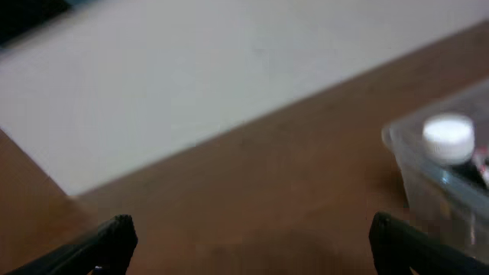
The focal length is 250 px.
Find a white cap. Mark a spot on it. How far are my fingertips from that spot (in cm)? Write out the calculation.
Where the fingertips would meet: at (243, 225), depth ≈ 9.5 cm
White cap: at (448, 140), depth ≈ 17.4 cm
Ahead = object depth - fingertip depth = 17.4 - 9.5 = 7.9 cm
Right of the fingertips ≈ 14.4 cm
Down from the fingertips ≈ -3.2 cm
Straight-line distance = √(ahead² + right² + down²) = √(7.9² + 14.4² + (-3.2)²) = 16.7 cm
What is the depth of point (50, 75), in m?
0.568
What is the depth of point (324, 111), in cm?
52.5
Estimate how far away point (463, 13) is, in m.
0.567
